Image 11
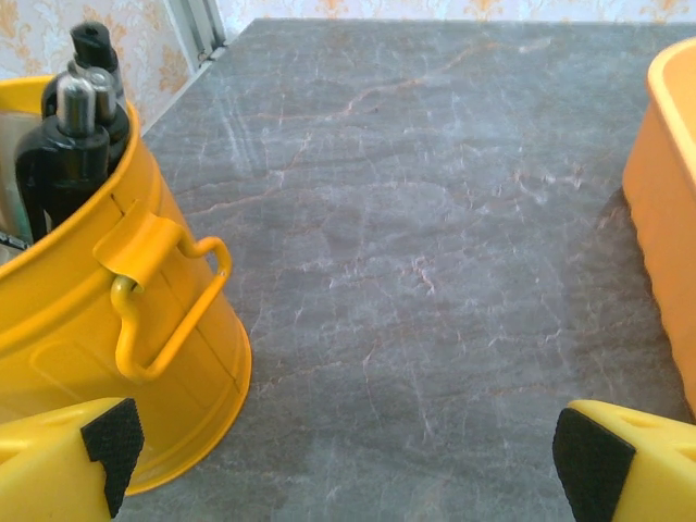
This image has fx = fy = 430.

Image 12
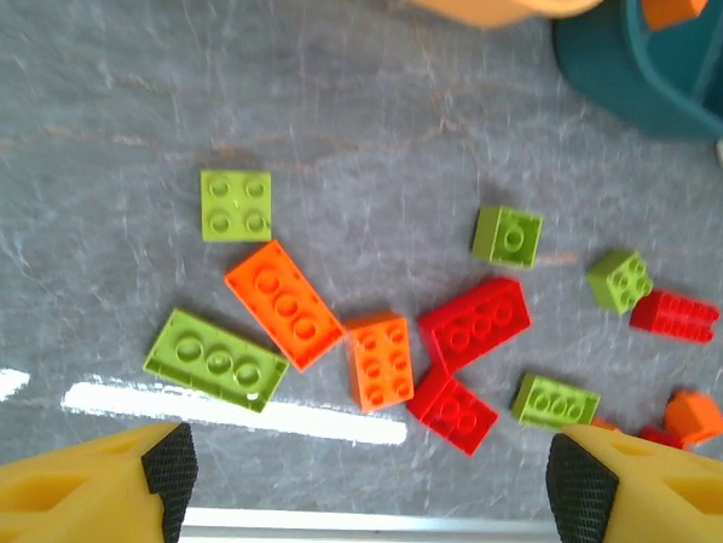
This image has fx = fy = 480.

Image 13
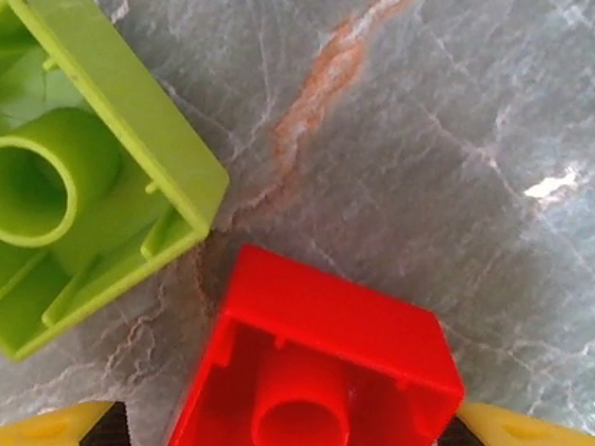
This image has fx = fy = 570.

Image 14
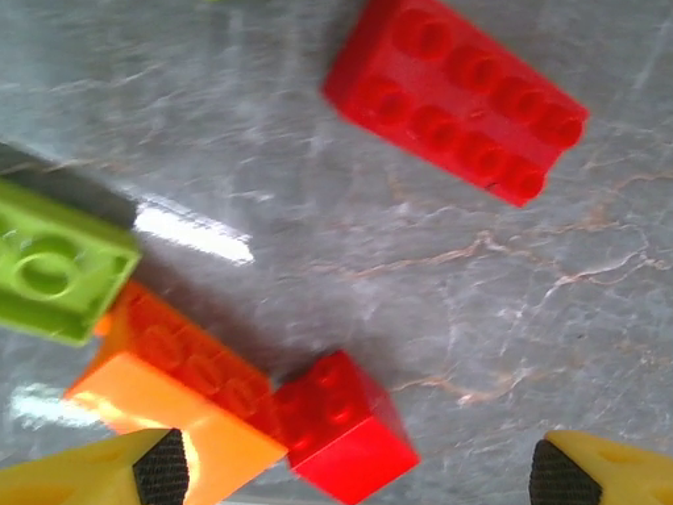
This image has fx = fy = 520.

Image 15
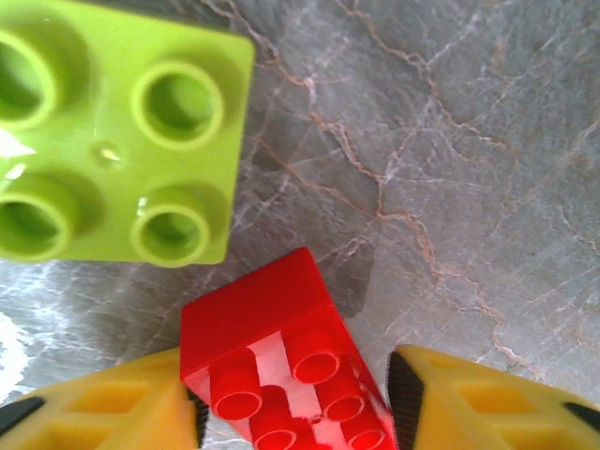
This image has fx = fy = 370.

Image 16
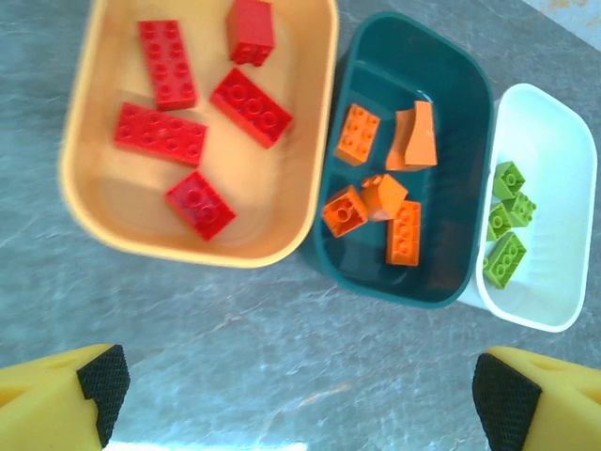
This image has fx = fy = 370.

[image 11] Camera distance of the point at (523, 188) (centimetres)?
Close to 24.1 cm.
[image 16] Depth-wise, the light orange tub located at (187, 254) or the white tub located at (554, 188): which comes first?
It's the light orange tub.
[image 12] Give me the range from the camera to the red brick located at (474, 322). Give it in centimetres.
Depth: 27.6 cm.
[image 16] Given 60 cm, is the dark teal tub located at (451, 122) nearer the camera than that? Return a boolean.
True
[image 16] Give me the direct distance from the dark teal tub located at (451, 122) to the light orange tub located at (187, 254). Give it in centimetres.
Estimated: 31.4 cm.
